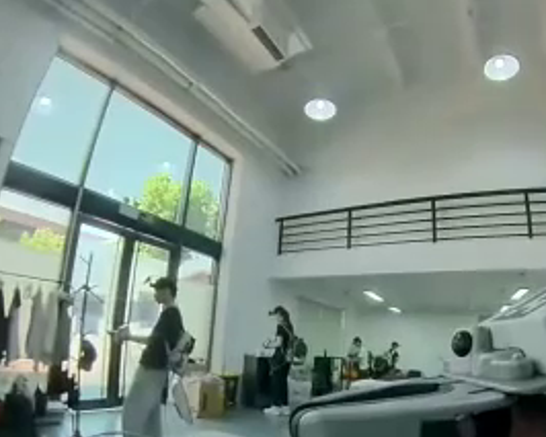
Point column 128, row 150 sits 4.42 m from the camera.
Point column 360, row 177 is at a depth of 6.03 m.
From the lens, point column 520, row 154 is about 4.51 m away.
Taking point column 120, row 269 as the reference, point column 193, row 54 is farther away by 0.97 m.
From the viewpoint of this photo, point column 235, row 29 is 4.27 m away.
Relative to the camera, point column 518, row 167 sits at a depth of 4.46 m.
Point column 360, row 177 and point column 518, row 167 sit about 2.81 m from each other.
